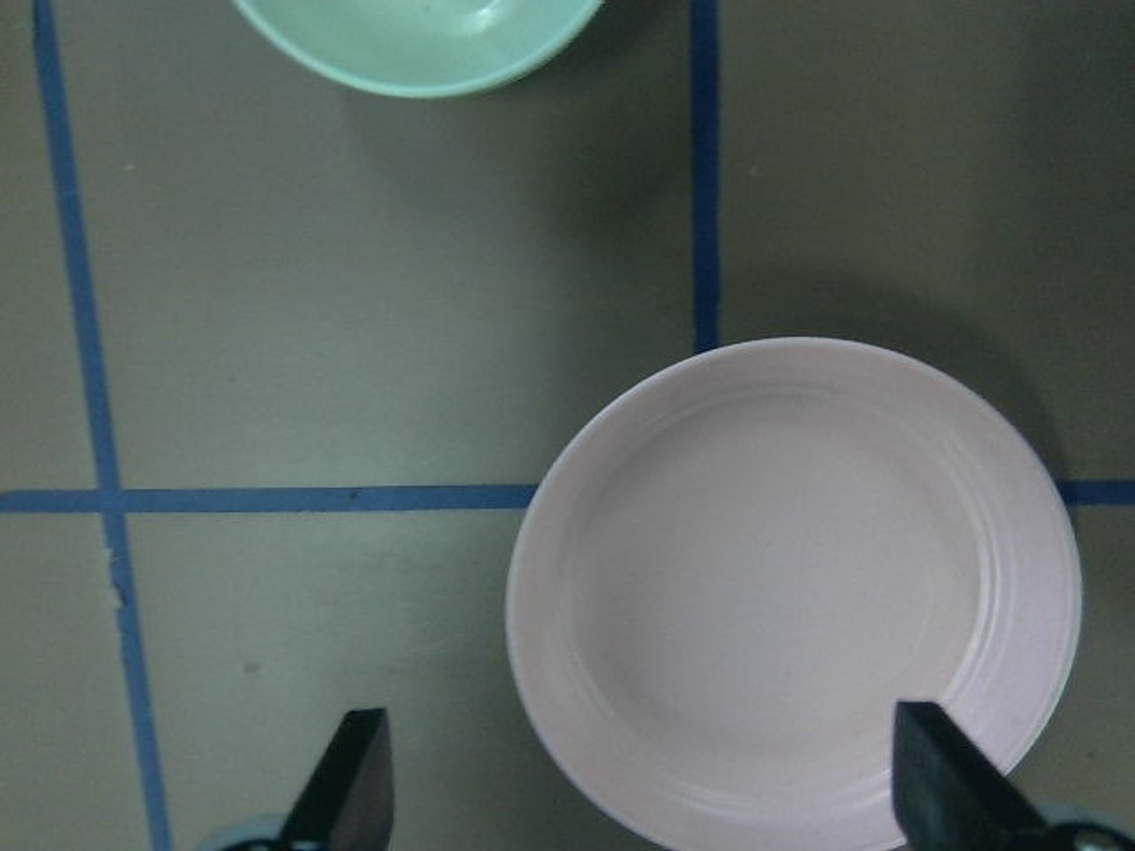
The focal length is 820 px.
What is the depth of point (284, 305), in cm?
32.0
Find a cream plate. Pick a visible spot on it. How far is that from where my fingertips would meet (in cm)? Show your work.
Where the fingertips would meet: pixel (635, 722), depth: about 16.0 cm
Cream plate: pixel (798, 536), depth: about 31.7 cm
Forward = object depth - fingertip depth = 31.7 - 16.0 = 15.7 cm
Right of the fingertips: about 7.4 cm
Down from the fingertips: about -1.5 cm
Distance = sqrt(forward^2 + right^2 + down^2) = sqrt(15.7^2 + 7.4^2 + (-1.5)^2) = 17.4 cm
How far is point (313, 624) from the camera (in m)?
0.343
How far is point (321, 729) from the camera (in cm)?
35.1
